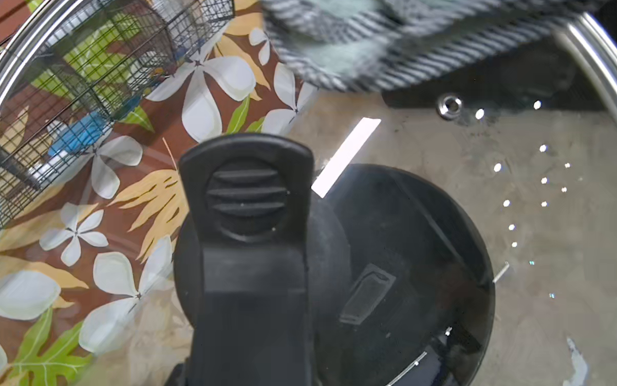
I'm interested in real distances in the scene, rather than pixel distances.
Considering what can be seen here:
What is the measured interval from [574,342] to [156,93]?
0.601 meters

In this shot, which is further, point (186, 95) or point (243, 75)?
point (243, 75)

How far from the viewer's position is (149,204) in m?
0.586

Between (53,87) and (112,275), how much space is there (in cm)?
30.5

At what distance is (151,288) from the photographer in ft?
2.030

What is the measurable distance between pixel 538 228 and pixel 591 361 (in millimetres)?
132

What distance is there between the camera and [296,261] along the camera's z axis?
0.308 ft

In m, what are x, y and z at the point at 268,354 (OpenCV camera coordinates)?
(-0.010, 0.035, 0.080)

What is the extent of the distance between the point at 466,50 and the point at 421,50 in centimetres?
1.6

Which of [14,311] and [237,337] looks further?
[14,311]

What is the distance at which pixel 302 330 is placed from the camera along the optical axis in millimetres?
85

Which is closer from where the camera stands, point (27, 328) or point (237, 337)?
point (237, 337)

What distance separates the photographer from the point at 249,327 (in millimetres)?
84

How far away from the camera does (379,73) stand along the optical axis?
0.401ft

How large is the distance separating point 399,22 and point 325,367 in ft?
0.342

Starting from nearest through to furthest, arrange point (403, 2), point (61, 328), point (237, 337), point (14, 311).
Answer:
point (237, 337) → point (403, 2) → point (14, 311) → point (61, 328)

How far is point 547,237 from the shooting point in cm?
41.4

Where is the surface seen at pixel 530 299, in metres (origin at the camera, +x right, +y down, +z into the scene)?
(0.211, 0.097, 0.380)

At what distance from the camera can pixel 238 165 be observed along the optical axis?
0.084m

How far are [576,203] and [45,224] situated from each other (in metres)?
0.684

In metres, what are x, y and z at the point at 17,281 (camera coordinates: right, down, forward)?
(-0.436, 0.125, 0.452)

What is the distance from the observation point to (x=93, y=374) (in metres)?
0.508

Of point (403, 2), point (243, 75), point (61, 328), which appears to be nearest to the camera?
point (403, 2)
